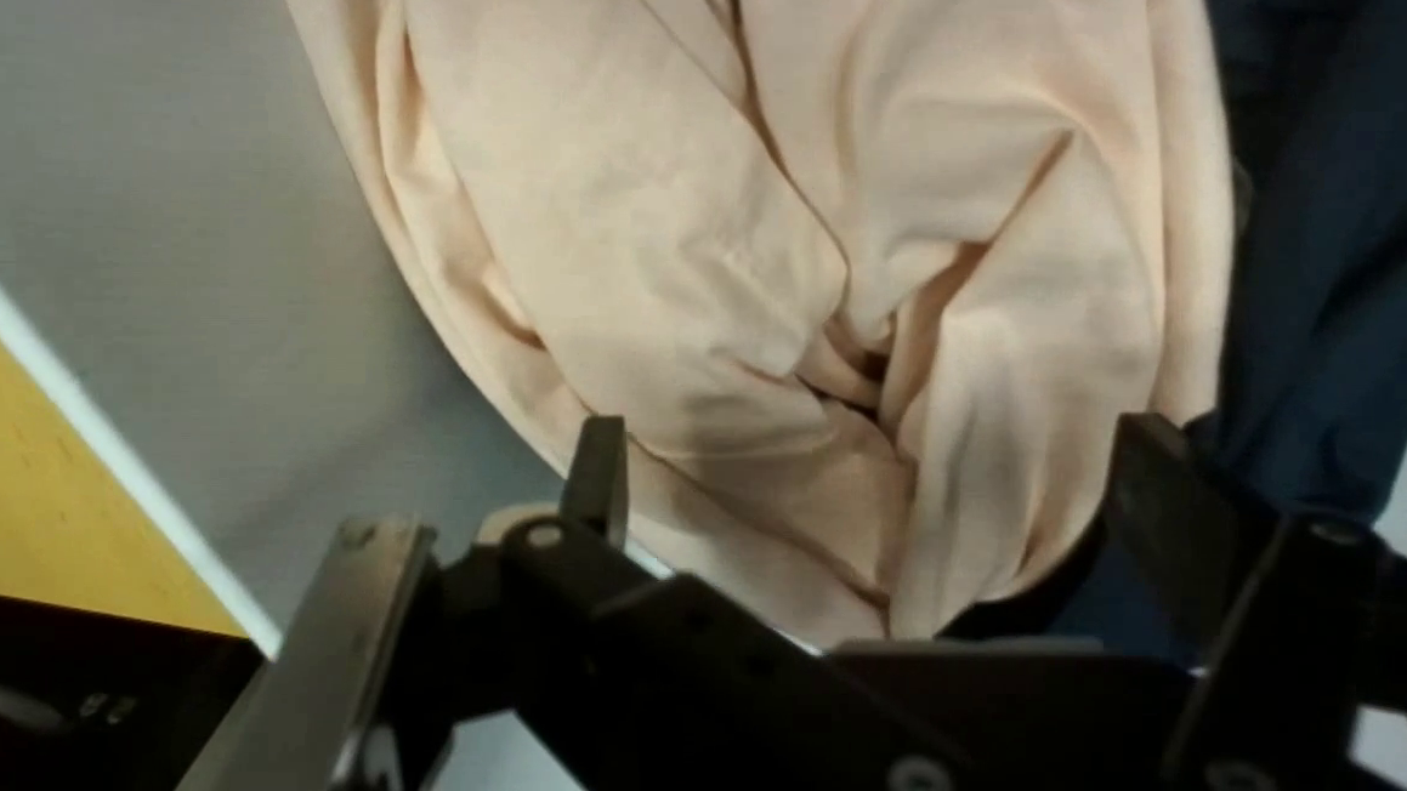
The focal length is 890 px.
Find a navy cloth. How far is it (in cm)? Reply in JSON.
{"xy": [1345, 280], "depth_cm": 17.8}
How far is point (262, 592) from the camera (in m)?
0.171
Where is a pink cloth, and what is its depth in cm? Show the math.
Position in the image: (692, 222)
Edges: (407, 282), (1229, 282)
Apparent size = 1229 − 407 = 822 px
Actual size ≈ 17.5 cm
Depth = focal length × actual size ÷ apparent size = 890 × 17.5 ÷ 822 = 18.9 cm
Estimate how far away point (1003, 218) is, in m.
0.171
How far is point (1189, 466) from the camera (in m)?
0.133
